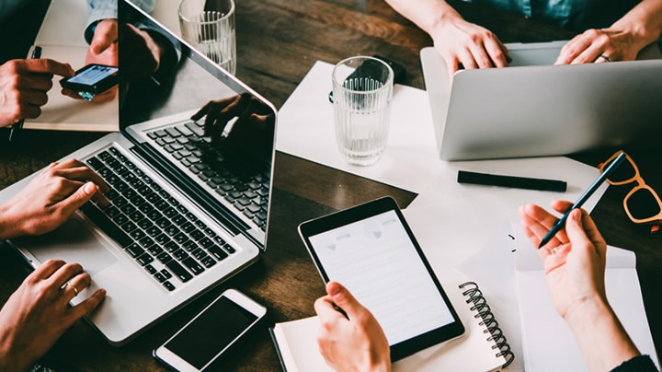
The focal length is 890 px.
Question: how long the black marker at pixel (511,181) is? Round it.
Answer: 14 centimeters

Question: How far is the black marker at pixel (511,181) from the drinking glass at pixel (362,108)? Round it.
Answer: 21 centimeters

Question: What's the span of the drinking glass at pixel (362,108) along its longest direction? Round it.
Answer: 14 centimeters

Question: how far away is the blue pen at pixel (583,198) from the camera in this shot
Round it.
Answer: 97 centimeters

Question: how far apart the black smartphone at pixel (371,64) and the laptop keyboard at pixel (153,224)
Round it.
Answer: 35 centimeters

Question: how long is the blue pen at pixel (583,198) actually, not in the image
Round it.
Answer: 14 centimeters

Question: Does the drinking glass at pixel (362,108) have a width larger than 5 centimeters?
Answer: yes

